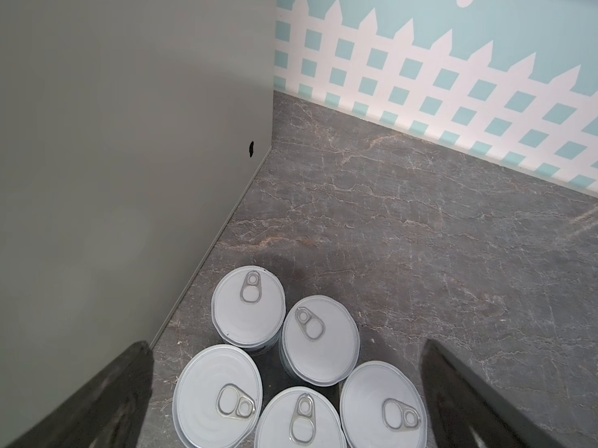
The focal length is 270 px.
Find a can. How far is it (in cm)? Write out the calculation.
Position in the image: (217, 392)
Edge pixels: (172, 401), (261, 401)
Size in pixels = 261 - 172 = 89 px
True size ~ 7.4 cm
Depth = focal length * true size / size in pixels = 270 * 7.4 / 89 = 22.4 cm
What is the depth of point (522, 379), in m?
0.31
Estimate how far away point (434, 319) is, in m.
0.34
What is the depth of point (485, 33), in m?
0.40
